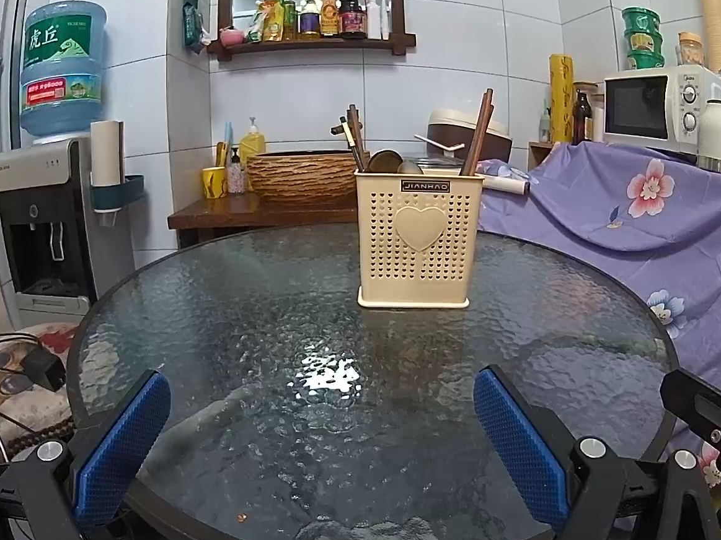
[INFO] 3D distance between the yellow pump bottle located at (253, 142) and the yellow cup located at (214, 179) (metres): 0.211
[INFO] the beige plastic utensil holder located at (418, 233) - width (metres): 0.130
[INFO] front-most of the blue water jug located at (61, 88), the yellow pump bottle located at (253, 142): blue water jug
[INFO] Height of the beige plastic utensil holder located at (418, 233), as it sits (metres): 0.148
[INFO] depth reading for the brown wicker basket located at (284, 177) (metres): 1.026
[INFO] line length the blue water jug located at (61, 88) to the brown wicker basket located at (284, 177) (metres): 0.682
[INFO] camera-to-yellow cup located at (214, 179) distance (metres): 1.258
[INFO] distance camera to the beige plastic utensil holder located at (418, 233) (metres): 0.407
